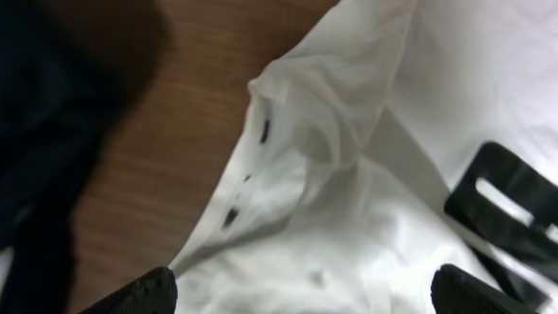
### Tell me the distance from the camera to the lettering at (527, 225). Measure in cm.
18 centimeters.

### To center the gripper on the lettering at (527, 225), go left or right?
Right.

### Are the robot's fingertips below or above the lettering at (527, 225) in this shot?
Below.

